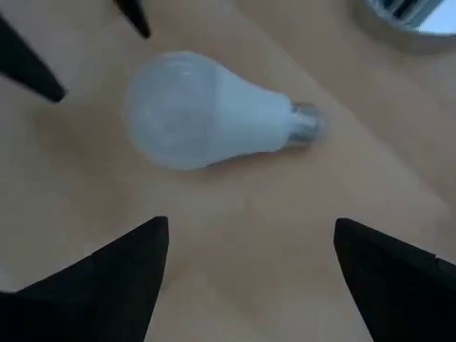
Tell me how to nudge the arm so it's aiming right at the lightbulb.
left: 0.7 in, up: 1.1 in

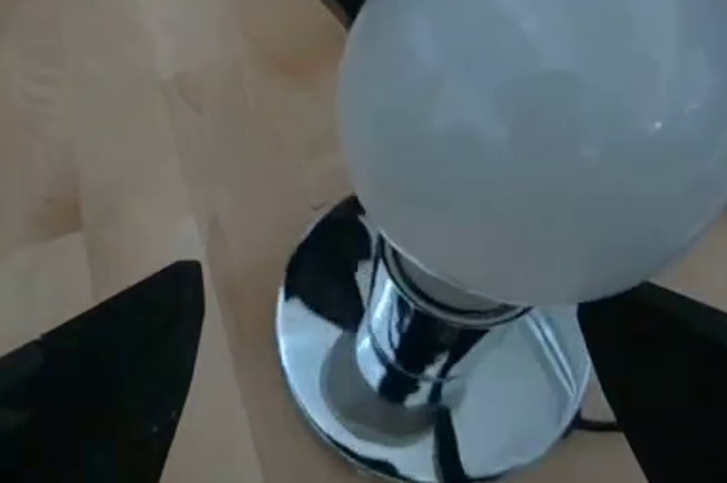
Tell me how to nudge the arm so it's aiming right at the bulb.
right: 0.6 in, up: 1.6 in

